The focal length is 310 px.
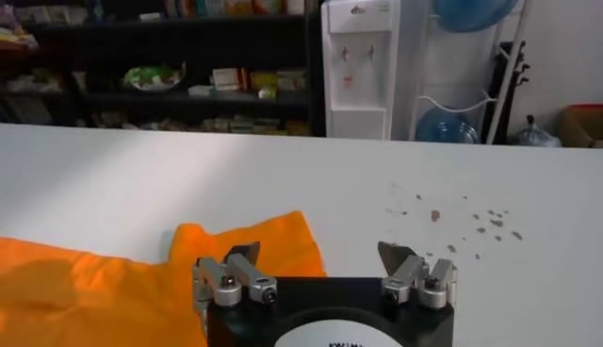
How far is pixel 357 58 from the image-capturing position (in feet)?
4.13

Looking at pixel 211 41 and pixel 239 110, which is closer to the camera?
pixel 211 41

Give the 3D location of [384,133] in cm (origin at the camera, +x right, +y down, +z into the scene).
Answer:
(36.0, -19.7, 141.0)

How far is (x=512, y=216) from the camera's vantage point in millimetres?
303

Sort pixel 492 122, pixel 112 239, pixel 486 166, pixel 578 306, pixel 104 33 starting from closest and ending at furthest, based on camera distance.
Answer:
pixel 578 306 < pixel 112 239 < pixel 486 166 < pixel 492 122 < pixel 104 33

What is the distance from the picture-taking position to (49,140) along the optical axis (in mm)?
543

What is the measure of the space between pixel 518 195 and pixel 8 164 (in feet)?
2.30

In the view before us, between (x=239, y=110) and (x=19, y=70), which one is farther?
(x=19, y=70)

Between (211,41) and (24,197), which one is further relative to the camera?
(211,41)

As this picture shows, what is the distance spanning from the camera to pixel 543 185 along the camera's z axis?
336 millimetres

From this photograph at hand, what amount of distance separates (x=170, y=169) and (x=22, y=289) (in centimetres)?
20.0

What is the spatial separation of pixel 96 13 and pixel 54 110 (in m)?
1.09

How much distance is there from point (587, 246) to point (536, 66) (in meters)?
1.55

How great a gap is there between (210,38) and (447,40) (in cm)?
121.1

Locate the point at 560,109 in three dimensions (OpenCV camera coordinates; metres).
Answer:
(1.253, -0.329, 1.519)

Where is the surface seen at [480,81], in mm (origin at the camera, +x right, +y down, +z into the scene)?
(854, -465, 1512)

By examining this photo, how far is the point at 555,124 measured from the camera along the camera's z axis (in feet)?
5.10

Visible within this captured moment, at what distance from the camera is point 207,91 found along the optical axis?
167.9cm

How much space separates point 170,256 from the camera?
10.96 inches

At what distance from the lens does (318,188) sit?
0.36 meters

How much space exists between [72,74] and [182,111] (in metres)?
0.59

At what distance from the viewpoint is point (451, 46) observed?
57.82 inches

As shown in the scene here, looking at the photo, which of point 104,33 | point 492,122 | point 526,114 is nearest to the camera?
point 492,122
